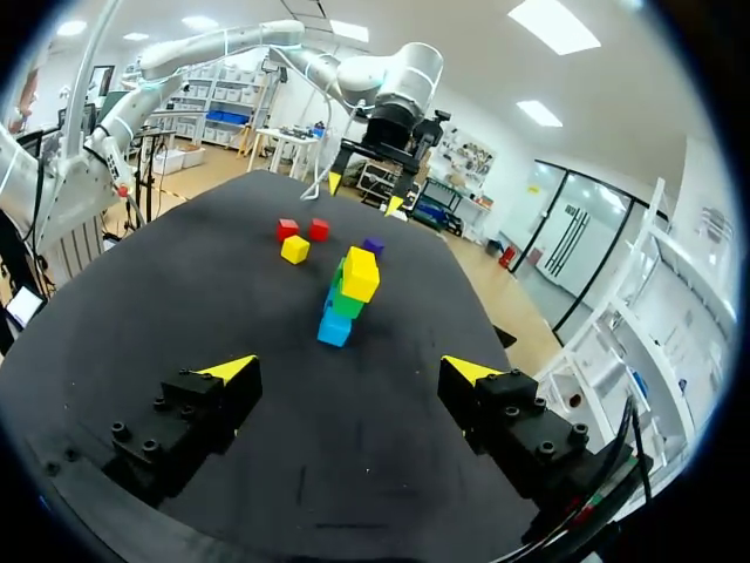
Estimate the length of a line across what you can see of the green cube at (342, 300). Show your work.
Actual span ≈ 3.7 cm
Edges: (334, 292), (357, 315)
Apparent span = √((357 - 334)² + (315 - 292)²) = 33 px
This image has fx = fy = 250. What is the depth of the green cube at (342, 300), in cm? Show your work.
Distance = focal length · actual span / apparent span = 250 · 3.7 / 33 = 28.0 cm
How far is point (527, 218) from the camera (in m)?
3.88
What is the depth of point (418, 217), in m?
4.05
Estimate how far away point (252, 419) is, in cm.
16.8
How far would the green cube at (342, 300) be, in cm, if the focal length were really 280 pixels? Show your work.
Distance = focal length · actual span / apparent span = 280 · 3.7 / 33 = 31.4 cm
